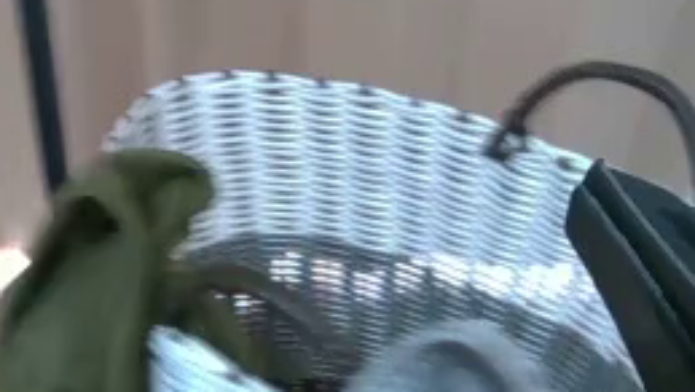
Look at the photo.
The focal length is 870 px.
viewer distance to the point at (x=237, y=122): 0.652m
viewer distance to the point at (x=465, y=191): 0.630m
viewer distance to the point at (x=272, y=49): 0.987m
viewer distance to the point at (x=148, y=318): 0.396m
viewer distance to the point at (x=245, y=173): 0.663m
